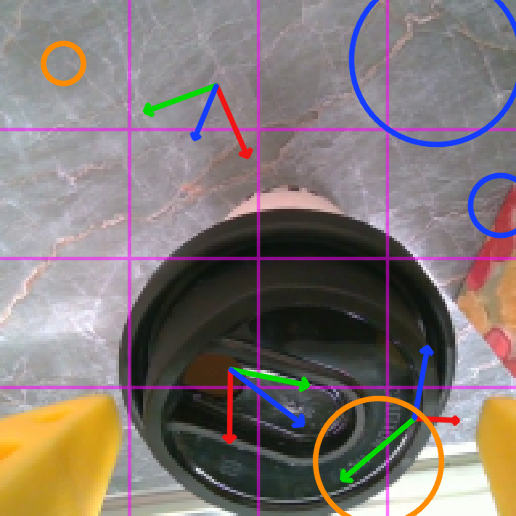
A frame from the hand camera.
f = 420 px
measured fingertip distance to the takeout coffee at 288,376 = 0.009 metres
